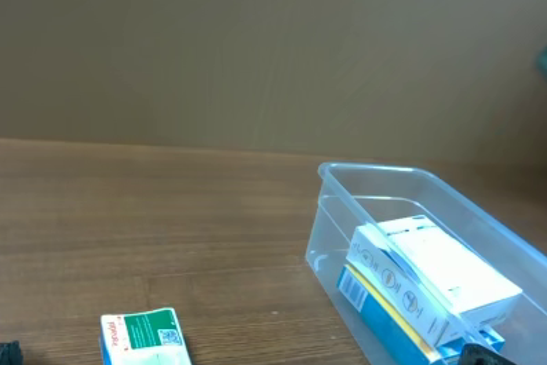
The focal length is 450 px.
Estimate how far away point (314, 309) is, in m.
0.39
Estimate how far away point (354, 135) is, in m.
0.70
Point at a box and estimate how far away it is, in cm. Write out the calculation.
Position in the image: (426, 273)
Edges: (359, 227), (486, 326)
Apparent size = sqrt((486 - 359)^2 + (326 - 227)^2) = 161 px
True size ≈ 11.7 cm
Depth = focal length * true size / apparent size = 450 * 11.7 / 161 = 32.7 cm
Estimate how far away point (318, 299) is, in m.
0.40
